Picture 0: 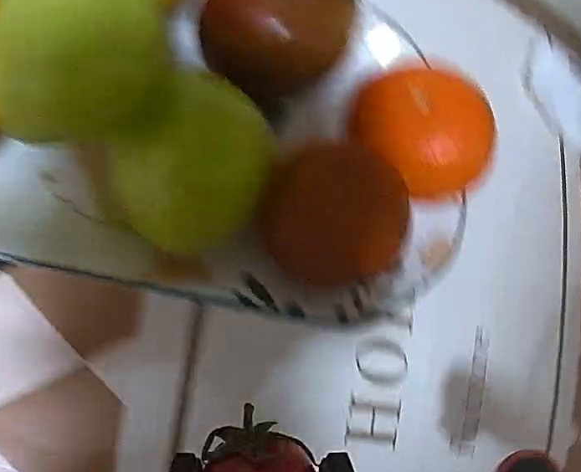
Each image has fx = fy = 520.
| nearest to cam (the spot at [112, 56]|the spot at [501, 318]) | spot at [112, 56] |
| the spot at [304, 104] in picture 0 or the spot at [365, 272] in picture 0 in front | spot at [365, 272] in picture 0 |
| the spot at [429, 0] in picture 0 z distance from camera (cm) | 30.1 |
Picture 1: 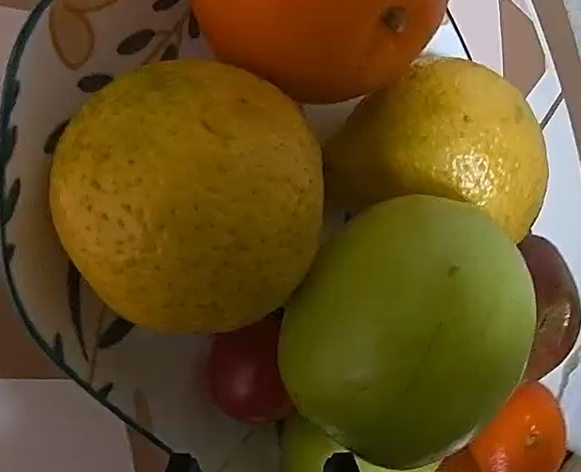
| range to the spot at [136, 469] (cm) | 13.8 |
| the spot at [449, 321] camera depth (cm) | 9.0 |
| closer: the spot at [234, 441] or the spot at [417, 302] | spot at [417, 302] |
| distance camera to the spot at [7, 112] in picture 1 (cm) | 8.4 |
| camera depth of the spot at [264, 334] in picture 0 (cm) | 20.4 |
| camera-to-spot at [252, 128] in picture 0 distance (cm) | 15.9 |
